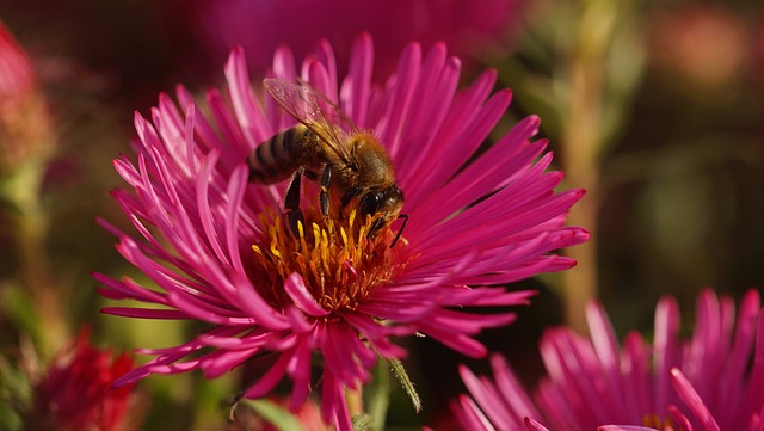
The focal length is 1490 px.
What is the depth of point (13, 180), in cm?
13.7
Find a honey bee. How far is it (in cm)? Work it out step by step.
Position in the image: (327, 159)
Endpoints: (263, 84), (405, 225)
Span in the image = √((405 − 263)² + (225 − 84)²) = 200 px
Real span ≈ 1.6 cm
Distance = focal length × real span ÷ span in the image = 1490 × 1.6 ÷ 200 = 11.9 cm
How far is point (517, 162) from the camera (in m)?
0.109
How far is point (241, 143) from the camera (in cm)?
12.1
